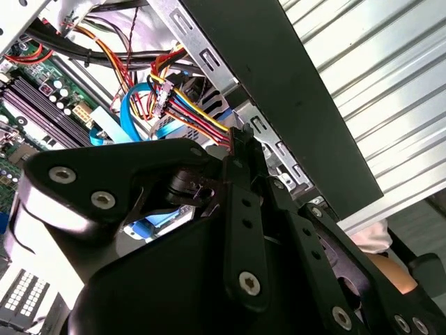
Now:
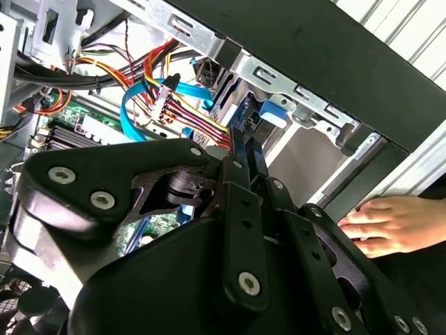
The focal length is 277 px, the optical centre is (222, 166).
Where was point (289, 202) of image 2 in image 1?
on the gripper
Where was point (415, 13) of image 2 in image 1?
[370, 107]
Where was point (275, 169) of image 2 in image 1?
hidden
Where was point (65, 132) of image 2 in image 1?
[28, 86]
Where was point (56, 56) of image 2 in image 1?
[55, 13]
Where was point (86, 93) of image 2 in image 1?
[66, 57]
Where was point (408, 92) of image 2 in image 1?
[356, 176]
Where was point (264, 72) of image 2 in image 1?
[259, 122]
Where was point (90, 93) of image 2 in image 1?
[70, 59]
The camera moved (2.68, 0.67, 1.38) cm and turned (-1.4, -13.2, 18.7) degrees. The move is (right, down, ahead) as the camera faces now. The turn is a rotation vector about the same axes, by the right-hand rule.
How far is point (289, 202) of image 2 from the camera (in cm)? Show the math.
Same point in image 1: it moves with the camera, so can't triangulate
Depth by eye ≈ 12.0 cm
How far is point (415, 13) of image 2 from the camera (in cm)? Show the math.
Same point in image 1: (370, 107)
Lens distortion: small
Without the rotation = (370, 107) rotated by (1.4, 13.2, -18.7) degrees = (431, 26)
Disparity in x = 431 - 415 = 16 px
Pixels from centre = 431 - 222 = 209 px
Depth = (focal length · move right - pixels from centre · move ahead) / disparity = (277 · 2.68 - 209 · 1.38) / 16 = (742.36 - 288.42) / 16 = 453.94 / 16 = 28.4 cm
